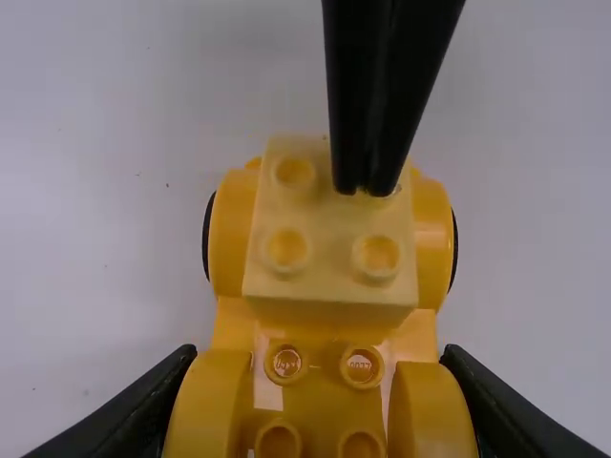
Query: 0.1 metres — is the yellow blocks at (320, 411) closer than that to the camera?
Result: Yes.
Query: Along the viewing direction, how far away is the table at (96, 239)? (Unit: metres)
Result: Measured from the camera, the table at (96, 239) is 0.11 metres away.
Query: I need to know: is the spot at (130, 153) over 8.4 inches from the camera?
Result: No.
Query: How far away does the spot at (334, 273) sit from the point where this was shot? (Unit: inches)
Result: Measured from the camera, the spot at (334, 273) is 3 inches away.
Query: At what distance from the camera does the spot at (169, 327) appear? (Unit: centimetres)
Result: Seen from the camera, the spot at (169, 327) lies at a depth of 10 centimetres.
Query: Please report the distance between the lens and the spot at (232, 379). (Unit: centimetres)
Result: The distance from the camera to the spot at (232, 379) is 7 centimetres.
